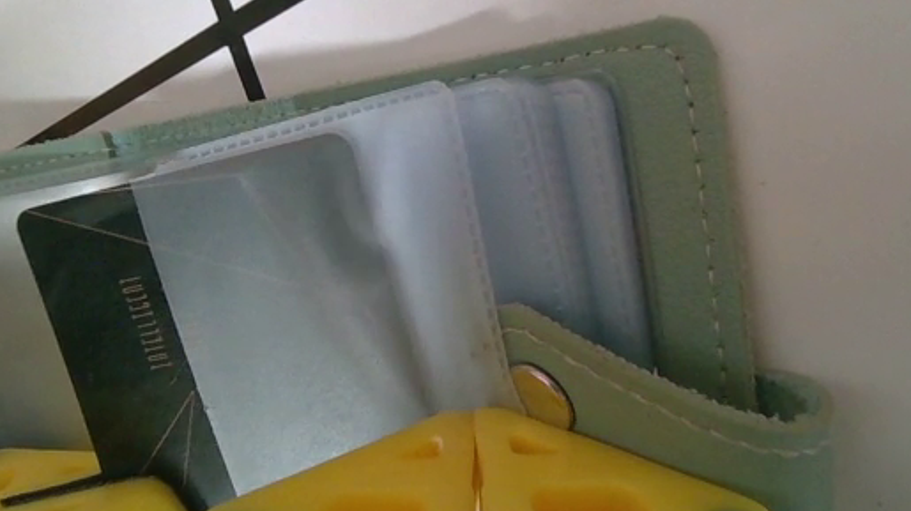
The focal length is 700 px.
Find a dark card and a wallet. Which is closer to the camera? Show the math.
Dark card: pixel (87, 313), depth ≈ 10.5 cm
Wallet: pixel (680, 216), depth ≈ 7.4 cm
Depths: 7.4 < 10.5
Closer to the camera: wallet
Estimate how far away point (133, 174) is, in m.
0.10
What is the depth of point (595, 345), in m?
0.08
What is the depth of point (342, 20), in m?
0.10
